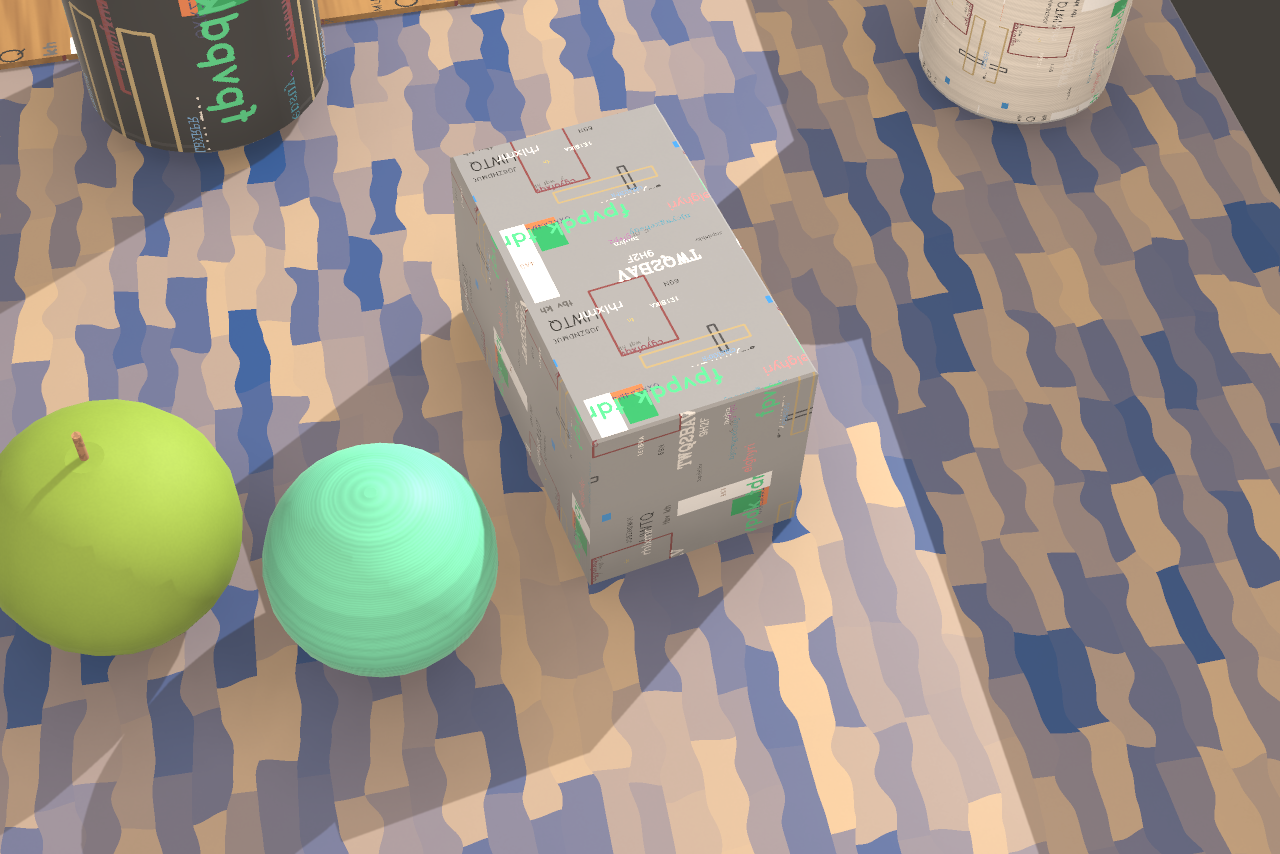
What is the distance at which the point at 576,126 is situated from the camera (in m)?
0.554

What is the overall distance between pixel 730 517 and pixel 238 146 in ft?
0.778

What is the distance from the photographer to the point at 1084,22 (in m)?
0.625

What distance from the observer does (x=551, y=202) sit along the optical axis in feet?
1.751

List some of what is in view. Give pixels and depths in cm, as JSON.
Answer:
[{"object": "ball", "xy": [380, 560], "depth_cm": 46.9}]

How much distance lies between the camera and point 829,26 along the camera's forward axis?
0.699 metres

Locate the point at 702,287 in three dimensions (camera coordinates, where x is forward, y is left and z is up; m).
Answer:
(0.515, -0.018, 0.041)

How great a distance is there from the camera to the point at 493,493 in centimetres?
55.7

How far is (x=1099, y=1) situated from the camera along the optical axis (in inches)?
24.39

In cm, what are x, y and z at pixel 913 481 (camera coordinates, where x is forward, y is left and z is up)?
(56.5, -8.8, -1.8)

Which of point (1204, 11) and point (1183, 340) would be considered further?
point (1204, 11)

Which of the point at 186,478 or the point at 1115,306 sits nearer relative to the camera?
the point at 186,478

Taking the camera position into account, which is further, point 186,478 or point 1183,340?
point 1183,340

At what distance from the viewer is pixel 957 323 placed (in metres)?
0.606

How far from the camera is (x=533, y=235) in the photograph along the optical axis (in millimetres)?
525

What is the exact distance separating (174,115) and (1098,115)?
1.129 feet

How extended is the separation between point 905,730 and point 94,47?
0.358 m

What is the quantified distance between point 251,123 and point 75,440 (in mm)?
197
